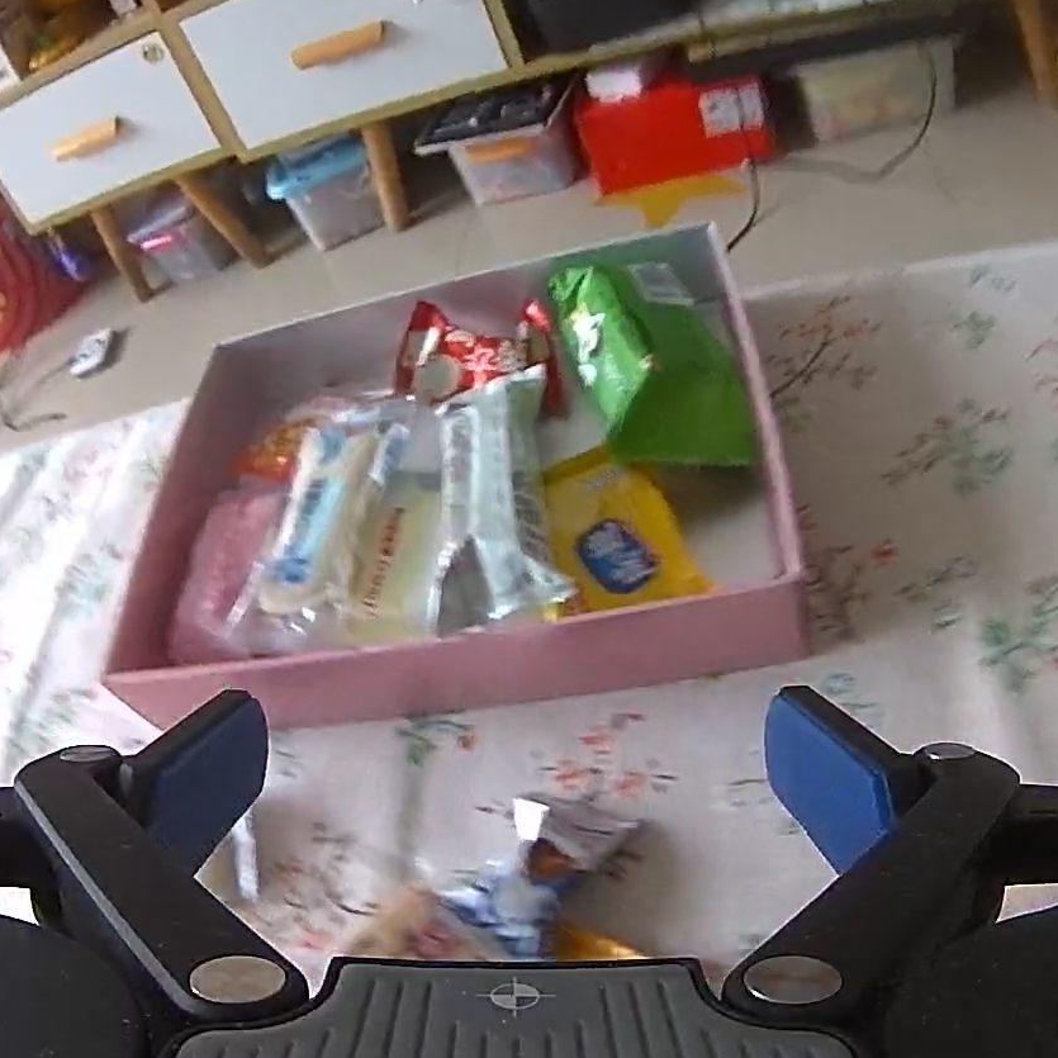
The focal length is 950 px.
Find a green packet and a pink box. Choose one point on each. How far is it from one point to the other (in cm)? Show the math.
Green packet: pixel (659, 375), depth ≈ 33.9 cm
Pink box: pixel (738, 518), depth ≈ 34.5 cm
Difference in the image plane ≈ 6.0 cm
Depth difference = 34.5 - 33.9 = 0.6 cm
Total distance = √(difference in the image plane² + depth difference²) = √(6.0² + 0.6²) = 6.0 cm
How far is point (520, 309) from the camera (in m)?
0.428
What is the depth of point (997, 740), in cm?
25.5
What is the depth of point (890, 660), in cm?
28.8
